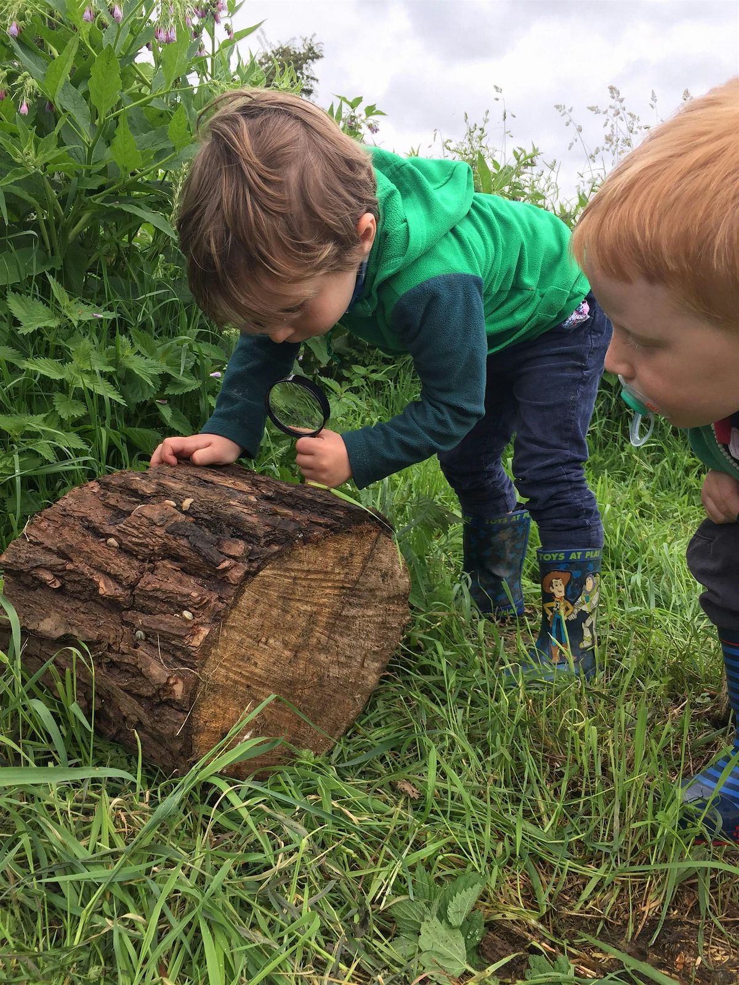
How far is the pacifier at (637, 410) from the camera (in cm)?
68.7
